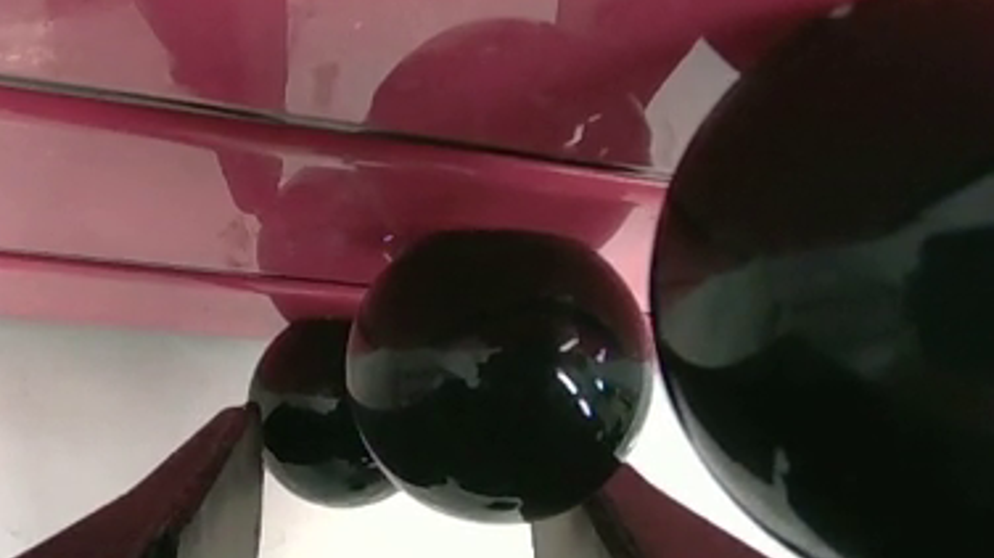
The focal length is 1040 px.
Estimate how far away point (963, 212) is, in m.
0.051
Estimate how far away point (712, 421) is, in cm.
6.3
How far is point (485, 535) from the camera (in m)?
0.202
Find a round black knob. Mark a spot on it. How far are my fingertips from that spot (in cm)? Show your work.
Where the fingertips would meet: at (395, 427), depth ~ 14.9 cm
Round black knob: at (500, 374), depth ~ 9.5 cm
Ahead = object depth - fingertip depth = 9.5 - 14.9 = -5.4 cm
Right of the fingertips ~ 1.0 cm
Down from the fingertips ~ -1.2 cm
Total distance = sqrt(ahead**2 + right**2 + down**2) = sqrt((-5.4)**2 + 1.0**2 + (-1.2)**2) = 5.6 cm
